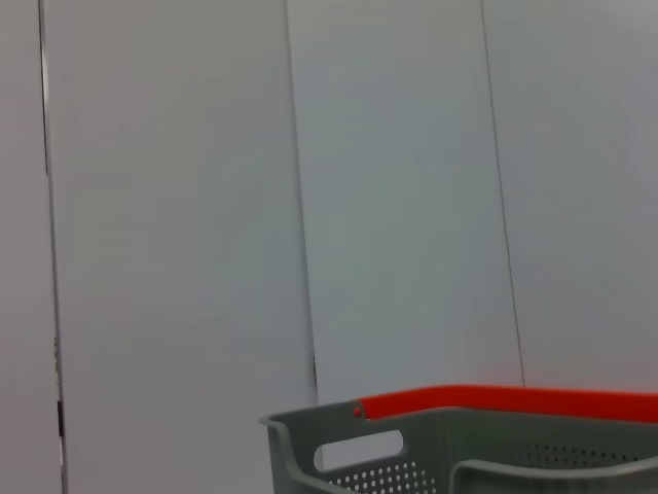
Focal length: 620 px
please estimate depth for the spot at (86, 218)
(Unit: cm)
Maybe 83.9 cm.
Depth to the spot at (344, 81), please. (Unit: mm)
Roughly 892 mm.
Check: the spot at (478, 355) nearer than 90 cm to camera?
yes
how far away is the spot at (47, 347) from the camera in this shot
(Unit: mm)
Approximately 793 mm.
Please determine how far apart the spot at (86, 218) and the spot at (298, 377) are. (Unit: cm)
My estimate is 38.3 cm.
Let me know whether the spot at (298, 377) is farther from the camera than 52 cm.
yes
